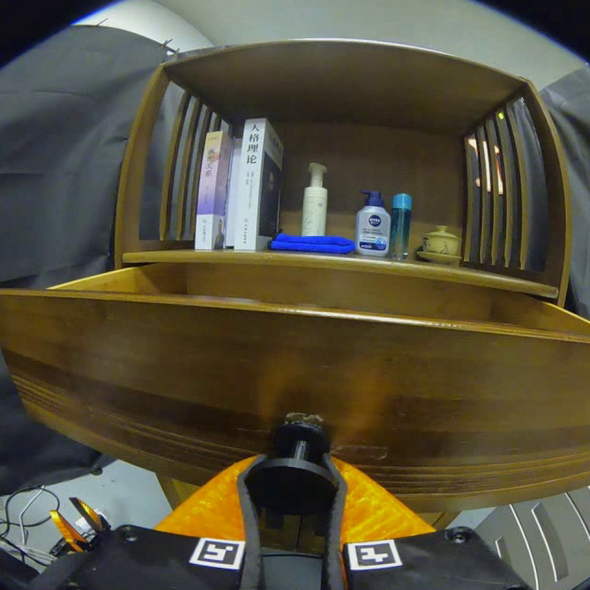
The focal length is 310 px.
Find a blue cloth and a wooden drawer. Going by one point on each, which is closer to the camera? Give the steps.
Blue cloth: at (325, 245), depth: about 47.1 cm
Wooden drawer: at (483, 399), depth: about 13.6 cm
Depths: 13.6 < 47.1
Closer to the camera: wooden drawer
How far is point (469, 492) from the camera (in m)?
0.16
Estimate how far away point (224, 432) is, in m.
0.15
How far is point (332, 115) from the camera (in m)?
0.48
